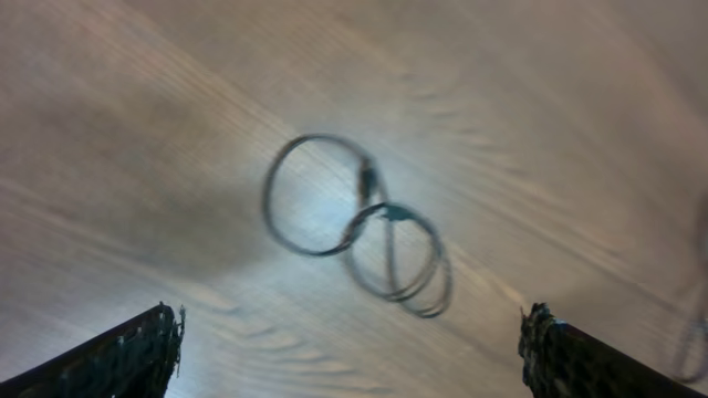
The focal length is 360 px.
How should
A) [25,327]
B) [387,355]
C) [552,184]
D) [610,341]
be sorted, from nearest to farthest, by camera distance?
[25,327], [387,355], [552,184], [610,341]

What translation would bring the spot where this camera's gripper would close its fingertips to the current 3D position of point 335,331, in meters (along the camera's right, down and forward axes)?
(-0.018, 0.096, 0.259)

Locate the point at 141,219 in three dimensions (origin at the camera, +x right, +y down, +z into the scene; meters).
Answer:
(-0.181, 0.017, 0.302)

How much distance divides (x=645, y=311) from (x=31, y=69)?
72.4cm

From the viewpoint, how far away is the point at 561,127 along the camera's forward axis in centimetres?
43.3

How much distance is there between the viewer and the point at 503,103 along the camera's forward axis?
407 mm

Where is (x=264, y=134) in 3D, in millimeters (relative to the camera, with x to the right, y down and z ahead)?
(-83, -60, 330)

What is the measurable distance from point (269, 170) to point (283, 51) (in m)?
0.11

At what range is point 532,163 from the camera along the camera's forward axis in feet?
1.38

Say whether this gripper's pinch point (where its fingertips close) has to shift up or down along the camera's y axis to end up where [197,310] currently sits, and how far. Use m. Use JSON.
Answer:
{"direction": "down", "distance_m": 0.064}

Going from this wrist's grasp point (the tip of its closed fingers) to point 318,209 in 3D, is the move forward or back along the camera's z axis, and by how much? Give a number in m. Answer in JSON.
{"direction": "forward", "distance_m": 0.252}

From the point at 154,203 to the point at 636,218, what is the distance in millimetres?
572

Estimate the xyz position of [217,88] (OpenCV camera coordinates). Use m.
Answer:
(-0.122, -0.098, 0.318)

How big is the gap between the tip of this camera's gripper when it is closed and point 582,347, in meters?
0.05

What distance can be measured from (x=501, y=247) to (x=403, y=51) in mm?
242

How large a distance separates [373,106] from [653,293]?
465 mm

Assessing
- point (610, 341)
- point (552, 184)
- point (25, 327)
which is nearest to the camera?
point (25, 327)

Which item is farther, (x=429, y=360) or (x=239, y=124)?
(x=429, y=360)

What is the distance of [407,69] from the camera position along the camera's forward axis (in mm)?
371

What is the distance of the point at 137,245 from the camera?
302mm

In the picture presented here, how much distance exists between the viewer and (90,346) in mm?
69

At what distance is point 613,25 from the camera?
0.46 meters

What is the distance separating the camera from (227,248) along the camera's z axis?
1.060 feet

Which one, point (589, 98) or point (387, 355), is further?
point (589, 98)

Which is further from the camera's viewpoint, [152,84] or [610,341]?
[610,341]

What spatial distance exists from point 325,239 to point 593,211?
346mm

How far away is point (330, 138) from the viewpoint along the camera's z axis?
34.9 cm
